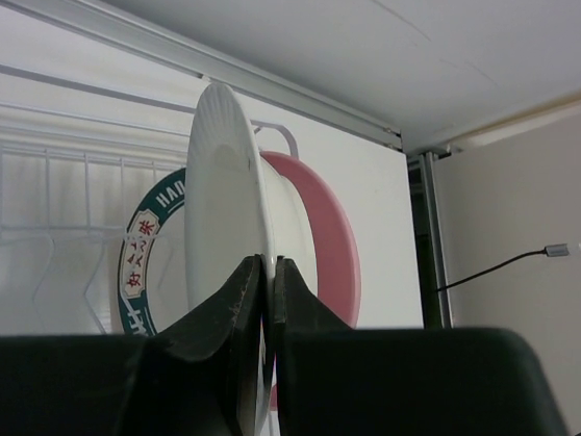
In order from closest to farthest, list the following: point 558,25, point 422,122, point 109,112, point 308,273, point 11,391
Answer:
point 11,391, point 308,273, point 109,112, point 558,25, point 422,122

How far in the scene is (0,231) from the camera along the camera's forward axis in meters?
0.303

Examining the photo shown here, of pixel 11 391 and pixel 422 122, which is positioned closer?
pixel 11 391

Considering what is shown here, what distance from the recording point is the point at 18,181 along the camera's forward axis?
1.050ft

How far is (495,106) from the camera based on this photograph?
74.1cm

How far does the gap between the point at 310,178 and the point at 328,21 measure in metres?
0.301

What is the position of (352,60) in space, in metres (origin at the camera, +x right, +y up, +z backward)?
(0.086, 0.218, -0.564)

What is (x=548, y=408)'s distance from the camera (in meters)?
0.031

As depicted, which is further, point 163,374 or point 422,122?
point 422,122

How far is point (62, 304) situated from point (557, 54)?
701mm

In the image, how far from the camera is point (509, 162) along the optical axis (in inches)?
31.03

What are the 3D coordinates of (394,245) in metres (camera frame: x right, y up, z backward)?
(0.163, -0.043, -0.644)

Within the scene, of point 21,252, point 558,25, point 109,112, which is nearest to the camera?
point 21,252

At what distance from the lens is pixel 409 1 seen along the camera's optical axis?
0.463 metres

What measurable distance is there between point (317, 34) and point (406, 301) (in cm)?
41.0

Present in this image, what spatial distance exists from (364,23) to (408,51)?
3.70 inches

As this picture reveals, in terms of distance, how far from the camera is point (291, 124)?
542 millimetres

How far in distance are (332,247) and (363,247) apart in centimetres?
34.9

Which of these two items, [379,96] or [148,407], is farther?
[379,96]

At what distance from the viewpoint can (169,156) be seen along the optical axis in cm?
41.3

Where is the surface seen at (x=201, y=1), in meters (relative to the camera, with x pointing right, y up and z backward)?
(-0.096, 0.234, -0.436)

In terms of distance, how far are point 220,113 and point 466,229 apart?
77.1 centimetres

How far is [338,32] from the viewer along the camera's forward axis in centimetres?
50.4
